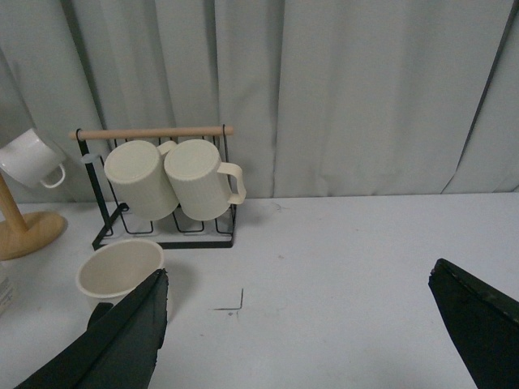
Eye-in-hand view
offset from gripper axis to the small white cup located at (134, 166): Left by 17 cm, then down by 10 cm.
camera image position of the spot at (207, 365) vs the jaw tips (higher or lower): Lower.
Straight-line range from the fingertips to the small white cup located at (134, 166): 37 cm.
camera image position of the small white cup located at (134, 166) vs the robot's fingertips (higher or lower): Higher.
